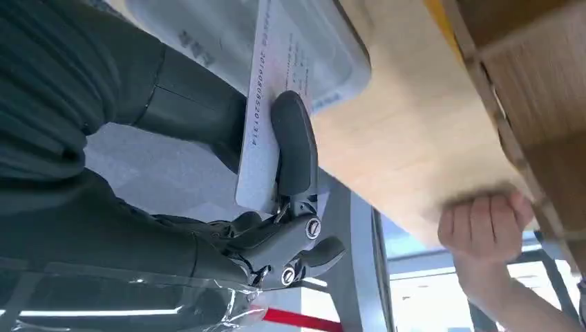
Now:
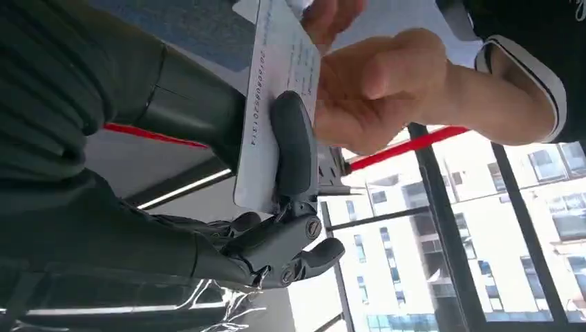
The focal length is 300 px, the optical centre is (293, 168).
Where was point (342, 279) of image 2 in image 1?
out of view
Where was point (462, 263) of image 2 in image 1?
out of view
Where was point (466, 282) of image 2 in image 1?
out of view
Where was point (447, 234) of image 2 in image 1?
out of view
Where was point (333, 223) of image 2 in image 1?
out of view
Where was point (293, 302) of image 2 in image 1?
out of view
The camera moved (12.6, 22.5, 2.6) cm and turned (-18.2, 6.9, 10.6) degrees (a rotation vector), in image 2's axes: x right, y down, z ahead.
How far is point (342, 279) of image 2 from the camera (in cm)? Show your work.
Same point in image 1: out of view, so can't triangulate
Depth ≈ 361.1 cm
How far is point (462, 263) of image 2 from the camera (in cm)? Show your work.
Same point in image 1: out of view, so can't triangulate
Depth ≈ 276.4 cm
